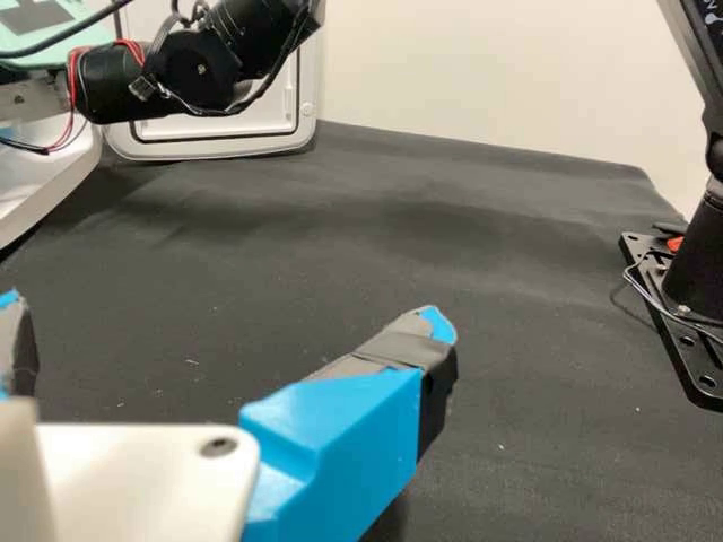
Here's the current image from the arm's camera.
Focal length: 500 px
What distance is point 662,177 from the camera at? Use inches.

It's roughly 30.7 inches from the lens.

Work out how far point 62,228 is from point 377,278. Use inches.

Best guess: 11.1 inches.

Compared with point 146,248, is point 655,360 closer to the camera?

yes

